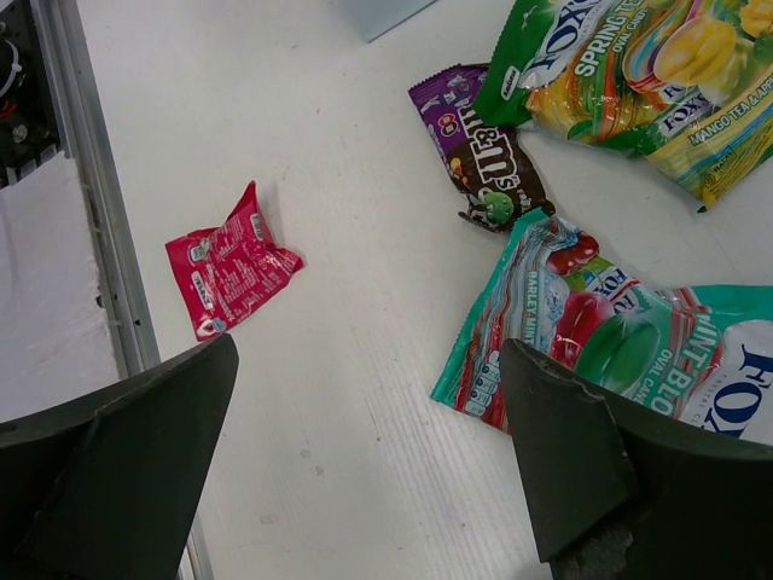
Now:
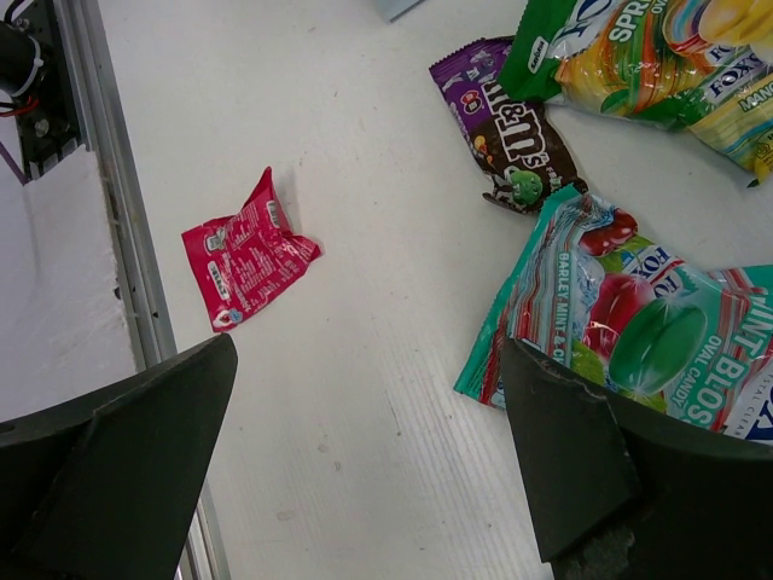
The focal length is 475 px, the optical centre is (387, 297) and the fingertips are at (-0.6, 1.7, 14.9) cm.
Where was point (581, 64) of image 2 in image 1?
[549, 95]
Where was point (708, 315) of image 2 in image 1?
[661, 330]
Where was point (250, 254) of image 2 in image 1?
[234, 265]
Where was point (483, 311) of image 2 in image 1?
[458, 323]
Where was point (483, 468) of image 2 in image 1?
[458, 471]
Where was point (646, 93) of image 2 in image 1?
[608, 125]
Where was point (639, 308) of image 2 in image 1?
[600, 323]
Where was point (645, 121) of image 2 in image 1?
[607, 149]
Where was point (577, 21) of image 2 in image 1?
[546, 53]
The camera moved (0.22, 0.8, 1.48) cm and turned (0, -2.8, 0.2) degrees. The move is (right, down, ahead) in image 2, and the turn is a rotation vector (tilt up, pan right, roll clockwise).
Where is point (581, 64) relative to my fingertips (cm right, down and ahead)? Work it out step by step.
In image 1: (549, 95)
Lens distortion: small
Corrected for the turn = (549, 95) rotated by (0, 2.8, -0.2) degrees = (575, 91)
Disparity in y = 91 - 64 = 27 px
Pixels from centre = 91 - 297 = -206 px
Depth = (focal length * move down - pixels from centre * move ahead) / disparity = (475 * 0.8 - (-206) * 1.48) / 27 = (380 - (-304.88)) / 27 = 684.88 / 27 = 25.4 cm
Right of the camera ~ 10.5 cm
Down from the camera ~ -12.6 cm
Offset = (right, down, depth) - fingertips = (10.5, -12.6, 25.4) - (-0.6, 1.7, 14.9) = (11.1, -14.3, 10.5) cm
Between the fingers? no
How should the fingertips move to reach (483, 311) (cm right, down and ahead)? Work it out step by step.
In image 1: (458, 323)
Lens distortion: small
Corrected for the turn = (458, 323) rotated by (0, 2.8, -0.2) degrees = (482, 323)
Disparity in y = 323 - 311 = 12 px
Pixels from centre = 323 - 297 = 26 px
Depth = (focal length * move down - pixels from centre * move ahead) / disparity = (475 * 0.8 - 26 * 1.48) / 12 = (380 - 38.48) / 12 = 341.52 / 12 = 28.5 cm
Right of the camera = (x - centre x) * depth / focal length = (483 - 387) * 28.5 / 475 = 5.8 cm
Down from the camera = (y - centre y) * depth / focal length = (311 - 297) * 28.5 / 475 = 0.8 cm
Offset = (right, down, depth) - fingertips = (5.8, 0.8, 28.5) - (-0.6, 1.7, 14.9) = (6.4, -0.9, 13.6) cm
Between the fingers? no
